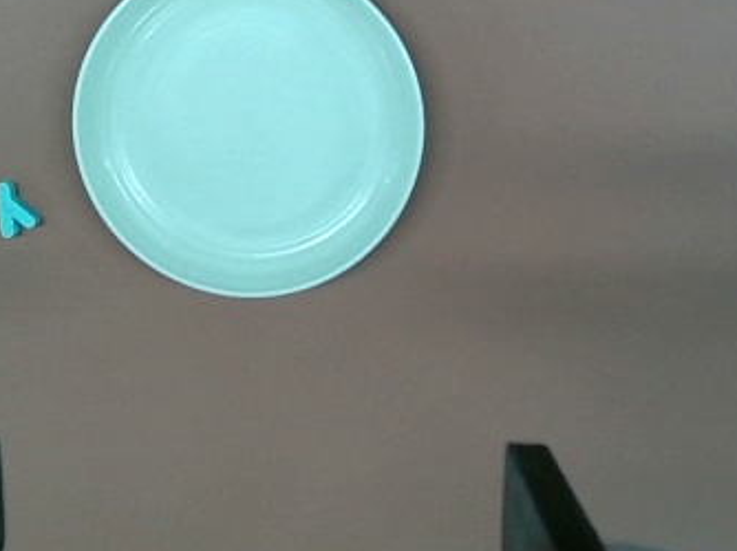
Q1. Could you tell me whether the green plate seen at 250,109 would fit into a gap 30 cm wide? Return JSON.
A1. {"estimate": true}

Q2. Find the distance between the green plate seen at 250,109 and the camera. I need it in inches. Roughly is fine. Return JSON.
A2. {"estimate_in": 20}

